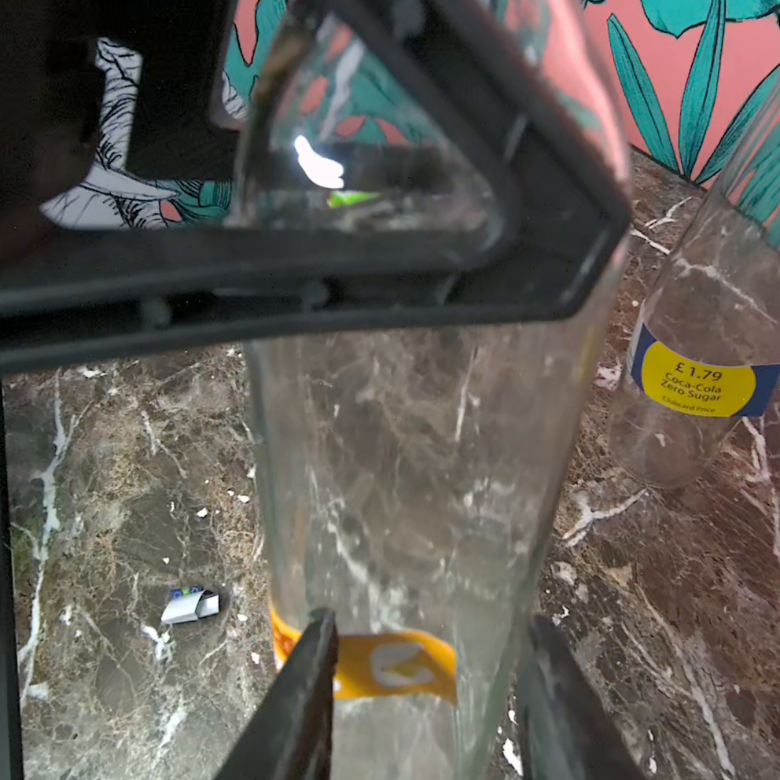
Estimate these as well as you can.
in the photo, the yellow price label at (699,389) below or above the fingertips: Above
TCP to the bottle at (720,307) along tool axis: 178 mm
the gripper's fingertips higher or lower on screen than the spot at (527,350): Lower
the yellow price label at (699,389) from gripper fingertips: 246 mm
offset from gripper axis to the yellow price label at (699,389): Right 149 mm and down 64 mm
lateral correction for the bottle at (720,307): Right 145 mm
